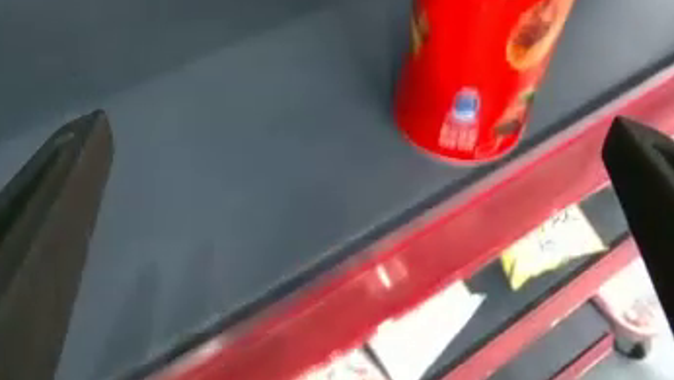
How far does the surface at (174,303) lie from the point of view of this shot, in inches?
It's 10.0 in away.
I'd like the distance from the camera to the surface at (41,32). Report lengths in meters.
About 0.344 m.
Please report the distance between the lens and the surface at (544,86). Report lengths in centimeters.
It's 33.6 cm away.
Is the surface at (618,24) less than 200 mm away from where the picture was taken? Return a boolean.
False
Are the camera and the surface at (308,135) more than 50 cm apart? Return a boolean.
False
